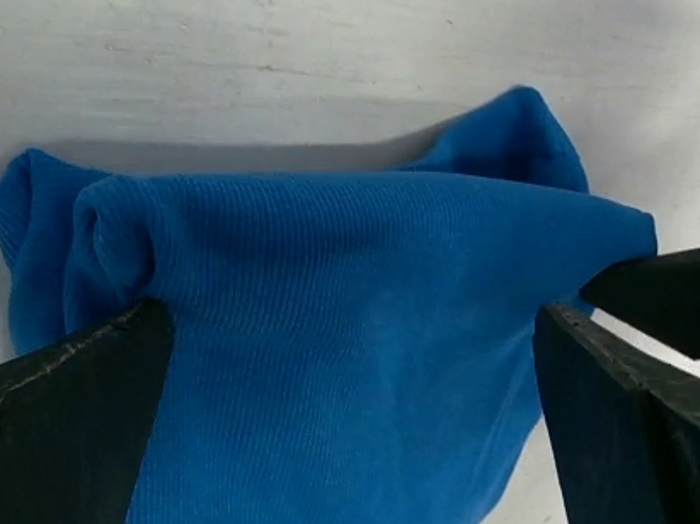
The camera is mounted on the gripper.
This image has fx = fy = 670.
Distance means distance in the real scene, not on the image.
Now find how far pixel (659, 205) is from pixel (613, 108). Reply in plain English. Pixel (659, 205) lies at a distance from pixel (613, 108) of about 92mm.
What's the straight distance from pixel (619, 484) over to pixel (281, 337)? Reply in plain English. A straight line from pixel (619, 484) to pixel (281, 337) would be 87mm long.
Which is nearer to the camera, would you say: pixel (613, 108) or pixel (242, 523)? Reply in plain English. Of pixel (613, 108) and pixel (242, 523), the camera is closer to pixel (242, 523).
Is pixel (659, 205) or is pixel (581, 68) the farther one from the camera? Reply in plain English. Between pixel (659, 205) and pixel (581, 68), the greater distance from the camera belongs to pixel (659, 205).
What's the spatial distance between pixel (94, 407) and pixel (242, 523)? Reply in plain English. From pixel (94, 407) to pixel (242, 523) it is 84mm.
Tell me the distance from the viewpoint to pixel (281, 337). Reply in plain English. The range from the camera to pixel (281, 337) is 162mm.
What distance separates pixel (94, 407) from the camera? Reply in plain English. The distance from the camera to pixel (94, 407) comes out to 115mm.
Pixel (619, 484) closer than 70mm to the lens? Reply YES or NO. NO
